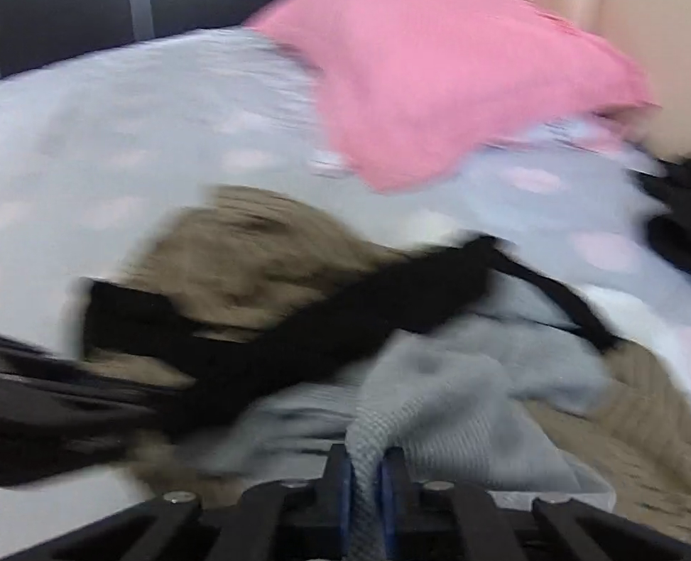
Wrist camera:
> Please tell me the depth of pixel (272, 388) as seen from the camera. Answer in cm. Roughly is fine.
27 centimetres
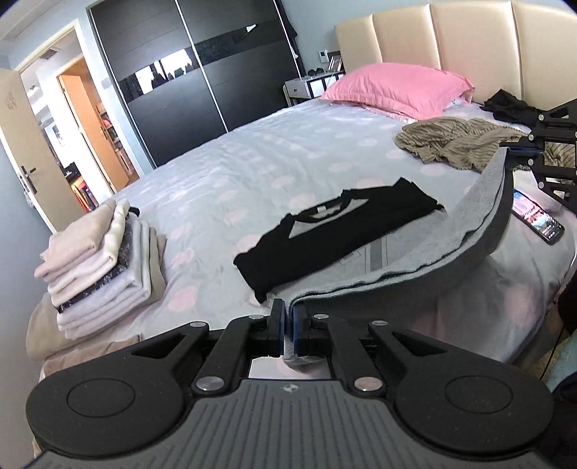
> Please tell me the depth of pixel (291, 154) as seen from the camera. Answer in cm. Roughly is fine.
94 centimetres
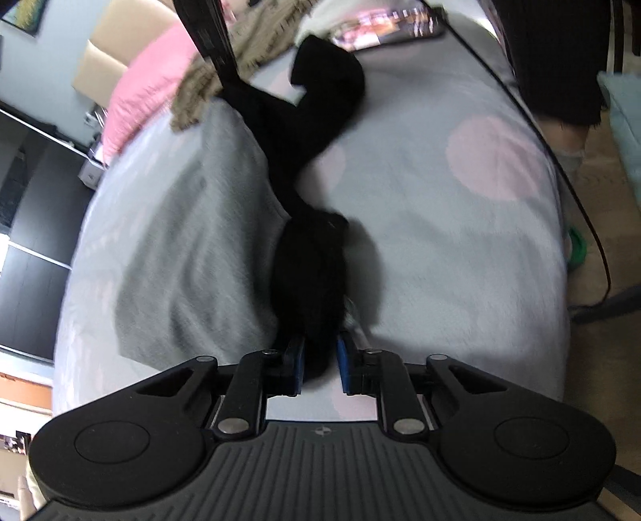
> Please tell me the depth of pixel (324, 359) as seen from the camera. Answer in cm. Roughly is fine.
18 centimetres
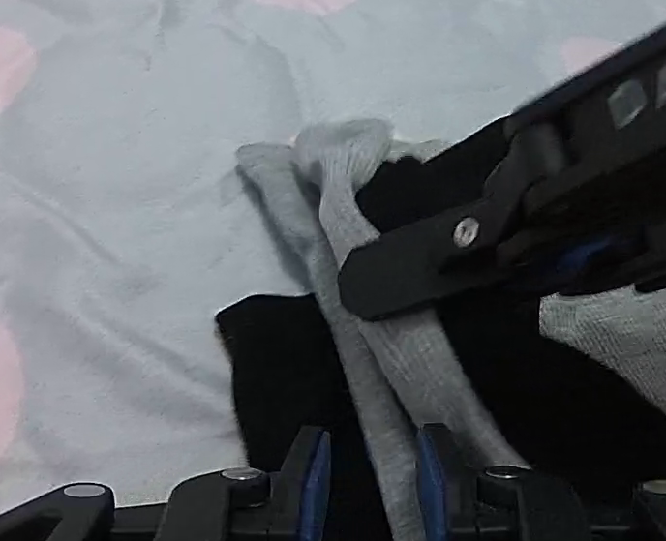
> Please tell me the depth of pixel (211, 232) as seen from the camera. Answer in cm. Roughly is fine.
25 centimetres
